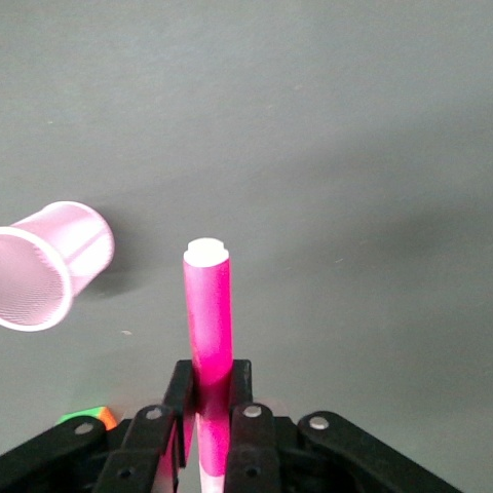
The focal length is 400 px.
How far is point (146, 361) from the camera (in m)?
0.448
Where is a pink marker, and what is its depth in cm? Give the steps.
Pixel: (209, 308)
Edge pixels: (194, 366), (232, 363)
Span in the image = sqrt((232 - 194)**2 + (366 - 363)**2) = 38 px
Actual span ~ 1.4 cm
Distance from the camera = focal length * actual span / span in the image = 400 * 1.4 / 38 = 14.7 cm
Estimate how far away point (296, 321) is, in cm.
41.3
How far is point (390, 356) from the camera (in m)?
0.419
